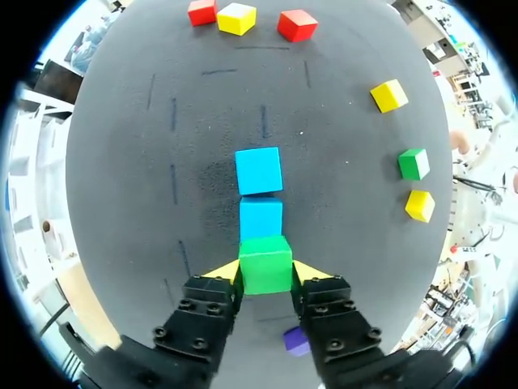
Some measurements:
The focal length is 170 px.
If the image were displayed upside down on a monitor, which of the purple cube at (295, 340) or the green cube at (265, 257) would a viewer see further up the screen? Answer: The purple cube.
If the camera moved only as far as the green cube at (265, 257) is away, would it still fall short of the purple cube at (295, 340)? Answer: Yes.
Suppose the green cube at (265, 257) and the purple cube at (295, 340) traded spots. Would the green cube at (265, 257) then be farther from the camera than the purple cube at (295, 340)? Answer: Yes.
